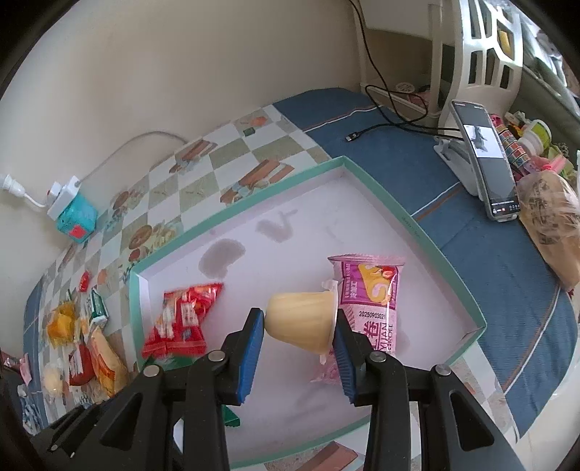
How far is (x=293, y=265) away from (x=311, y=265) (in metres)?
0.018

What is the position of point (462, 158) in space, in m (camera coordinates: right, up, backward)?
(0.249, 0.143, -0.236)

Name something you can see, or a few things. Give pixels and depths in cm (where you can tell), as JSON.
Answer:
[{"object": "stand", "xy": [458, 162], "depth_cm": 23.8}, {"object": "pink packet", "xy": [369, 300], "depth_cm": 14.9}, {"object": "tray", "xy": [398, 212], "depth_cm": 19.7}, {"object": "red packet", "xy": [185, 319], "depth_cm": 17.2}, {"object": "bagged bread", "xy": [551, 225]}, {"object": "yellow jelly cup", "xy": [300, 322], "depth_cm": 11.1}]

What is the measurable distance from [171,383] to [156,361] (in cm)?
12.4

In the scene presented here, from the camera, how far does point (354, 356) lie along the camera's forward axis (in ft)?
0.254

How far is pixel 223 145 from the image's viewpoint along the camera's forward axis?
35.4 centimetres

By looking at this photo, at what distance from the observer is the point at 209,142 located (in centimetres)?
36.7

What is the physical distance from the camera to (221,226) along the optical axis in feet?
0.797

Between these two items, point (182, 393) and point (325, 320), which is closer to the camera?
point (182, 393)

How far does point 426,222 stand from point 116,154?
1.843 ft

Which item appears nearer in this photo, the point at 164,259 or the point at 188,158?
the point at 164,259

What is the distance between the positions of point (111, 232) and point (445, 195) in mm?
548

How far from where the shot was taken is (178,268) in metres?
0.240

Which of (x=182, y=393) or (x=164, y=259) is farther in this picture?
(x=164, y=259)

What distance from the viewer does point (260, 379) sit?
0.169 metres

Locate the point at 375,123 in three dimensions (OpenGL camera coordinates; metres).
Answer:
(0.139, 0.226, -0.314)

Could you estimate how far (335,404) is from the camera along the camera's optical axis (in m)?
0.149

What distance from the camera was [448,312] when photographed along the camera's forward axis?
16.3cm
